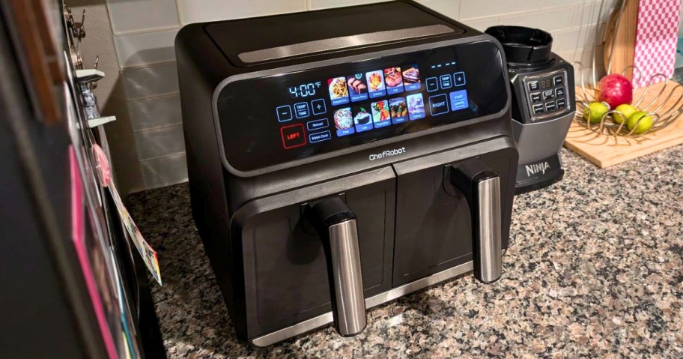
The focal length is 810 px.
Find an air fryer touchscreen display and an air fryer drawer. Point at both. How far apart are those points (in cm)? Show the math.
Air fryer touchscreen display: at (357, 102), depth ≈ 88.2 cm
Air fryer drawer: at (303, 253), depth ≈ 90.0 cm
Difference across the image ≈ 17.6 cm
Depth difference = 90.0 − 88.2 = 1.8 cm
Total distance = √(difference across the image² + depth difference²) = √(17.6² + 1.8²) = 17.7 cm
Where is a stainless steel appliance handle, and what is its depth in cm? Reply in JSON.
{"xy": [341, 263], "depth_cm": 83.0}
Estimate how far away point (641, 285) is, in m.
1.027
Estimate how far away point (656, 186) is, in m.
1.216
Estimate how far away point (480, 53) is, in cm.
92.7
